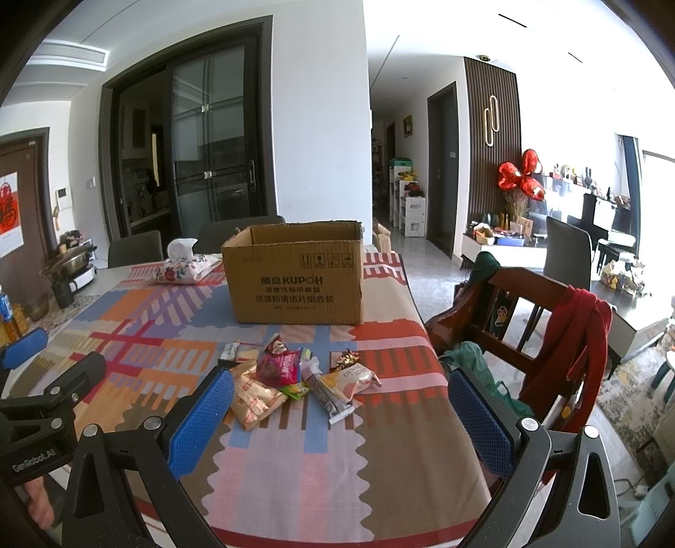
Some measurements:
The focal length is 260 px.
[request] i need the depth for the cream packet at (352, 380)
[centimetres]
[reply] It's 29.5 cm away.
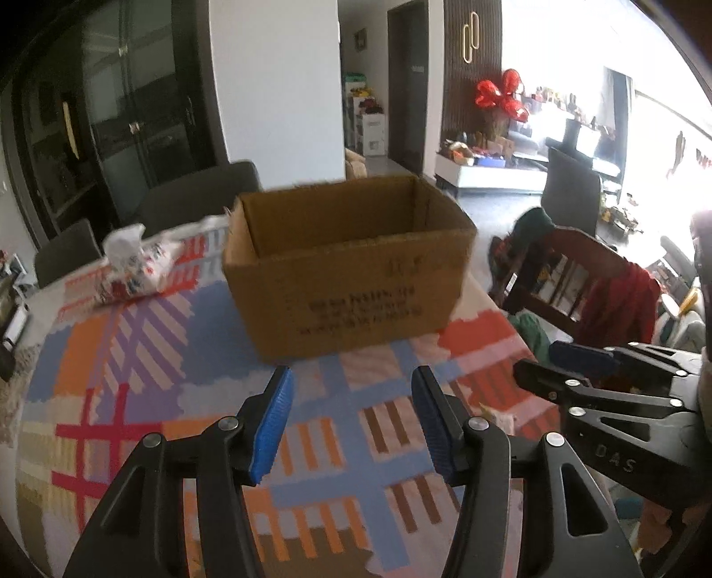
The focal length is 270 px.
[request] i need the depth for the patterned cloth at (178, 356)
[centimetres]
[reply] It's 31.5 cm away.
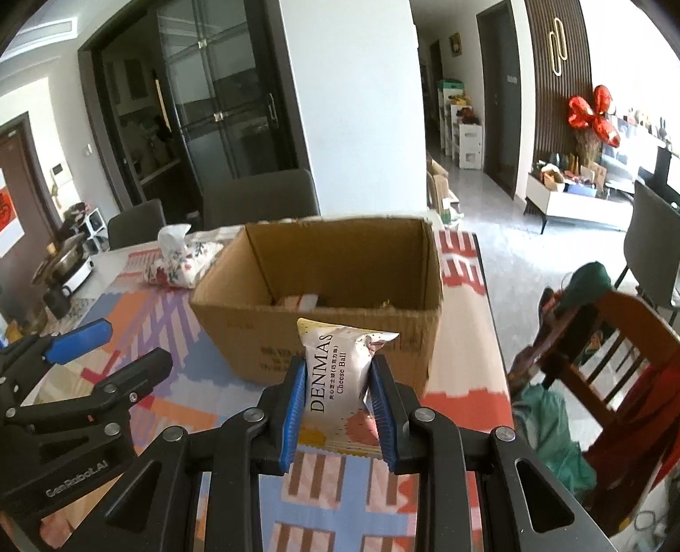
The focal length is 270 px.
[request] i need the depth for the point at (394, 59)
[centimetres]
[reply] It's 95.7 cm away.
